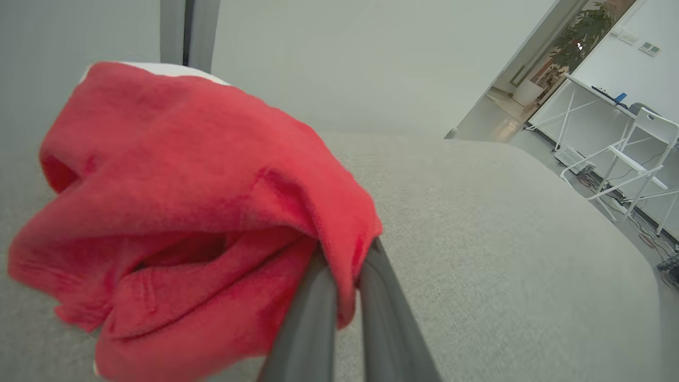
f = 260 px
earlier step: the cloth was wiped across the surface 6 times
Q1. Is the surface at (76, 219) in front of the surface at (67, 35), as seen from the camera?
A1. yes

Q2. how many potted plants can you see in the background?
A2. just one

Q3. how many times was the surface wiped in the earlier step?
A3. 6 times

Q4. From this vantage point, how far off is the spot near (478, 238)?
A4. Approximately 283 mm.

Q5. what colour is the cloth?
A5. the cloth is red.

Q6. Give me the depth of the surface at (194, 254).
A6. Roughly 107 mm from the viewpoint.

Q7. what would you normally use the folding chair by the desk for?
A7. it's normally used for sitting on.

